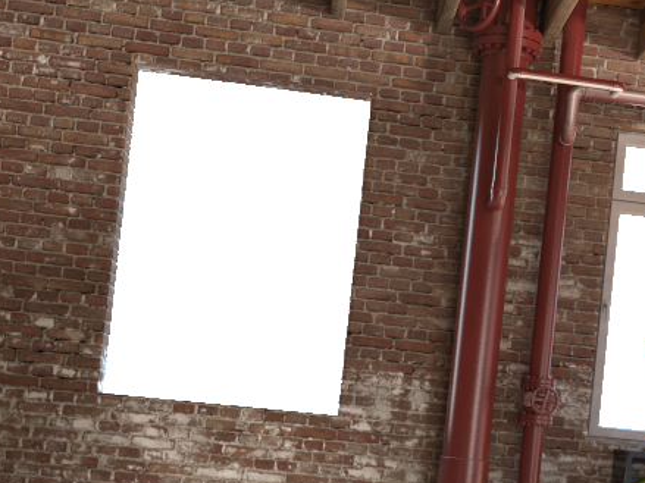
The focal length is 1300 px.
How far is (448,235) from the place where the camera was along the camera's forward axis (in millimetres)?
7310

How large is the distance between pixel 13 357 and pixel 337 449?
1.78 meters

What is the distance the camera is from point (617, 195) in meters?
7.42

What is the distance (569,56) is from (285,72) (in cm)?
157

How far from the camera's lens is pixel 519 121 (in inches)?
280

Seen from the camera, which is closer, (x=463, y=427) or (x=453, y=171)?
(x=463, y=427)

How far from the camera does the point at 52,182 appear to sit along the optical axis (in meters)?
7.31

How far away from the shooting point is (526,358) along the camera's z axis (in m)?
7.23

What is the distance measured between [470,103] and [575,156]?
0.66 meters

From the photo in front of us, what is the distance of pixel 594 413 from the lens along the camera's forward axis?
7.27 m

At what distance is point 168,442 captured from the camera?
715cm

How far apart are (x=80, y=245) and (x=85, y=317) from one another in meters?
0.39

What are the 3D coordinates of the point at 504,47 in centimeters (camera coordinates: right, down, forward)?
(99, -105, 711)

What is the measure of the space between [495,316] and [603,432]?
1003 millimetres

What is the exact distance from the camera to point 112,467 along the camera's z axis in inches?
281

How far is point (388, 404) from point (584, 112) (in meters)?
2.01

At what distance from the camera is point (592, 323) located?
726cm

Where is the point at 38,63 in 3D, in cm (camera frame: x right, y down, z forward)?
(-149, -93, 739)

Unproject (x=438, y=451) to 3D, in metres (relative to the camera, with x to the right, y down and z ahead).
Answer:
(0.64, 1.17, 7.17)
